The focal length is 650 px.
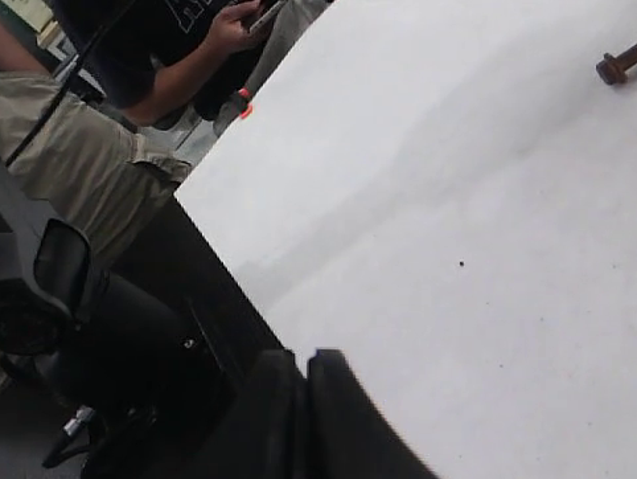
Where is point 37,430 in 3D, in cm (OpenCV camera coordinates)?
(-28.1, 19.1, 65.0)

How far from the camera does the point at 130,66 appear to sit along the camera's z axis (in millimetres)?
1119

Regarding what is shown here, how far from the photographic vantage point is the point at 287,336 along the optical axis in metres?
0.462

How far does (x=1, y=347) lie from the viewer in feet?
1.512

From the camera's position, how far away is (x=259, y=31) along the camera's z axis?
108.2 centimetres

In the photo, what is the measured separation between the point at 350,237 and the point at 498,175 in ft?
0.385

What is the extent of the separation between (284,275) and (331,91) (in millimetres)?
207

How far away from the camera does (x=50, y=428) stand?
633 millimetres

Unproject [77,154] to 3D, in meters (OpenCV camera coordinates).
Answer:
(-0.290, -0.103, 0.773)

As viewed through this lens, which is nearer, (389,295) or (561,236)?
(561,236)

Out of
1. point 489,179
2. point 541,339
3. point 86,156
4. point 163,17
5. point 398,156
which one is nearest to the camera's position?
point 541,339

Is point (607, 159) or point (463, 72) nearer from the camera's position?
point (607, 159)

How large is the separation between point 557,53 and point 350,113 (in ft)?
0.624

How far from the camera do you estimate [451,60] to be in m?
0.509

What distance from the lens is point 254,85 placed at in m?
1.079

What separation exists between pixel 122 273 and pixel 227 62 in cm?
55.4

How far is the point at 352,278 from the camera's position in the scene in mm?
448

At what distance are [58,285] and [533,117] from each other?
0.340m

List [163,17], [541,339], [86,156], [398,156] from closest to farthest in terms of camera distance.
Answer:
[541,339], [398,156], [86,156], [163,17]

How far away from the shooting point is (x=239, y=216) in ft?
1.994

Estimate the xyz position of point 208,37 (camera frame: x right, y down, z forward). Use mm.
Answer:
(-190, -346, 1103)

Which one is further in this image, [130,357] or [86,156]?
[86,156]

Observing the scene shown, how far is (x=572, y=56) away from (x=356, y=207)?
17.7 cm
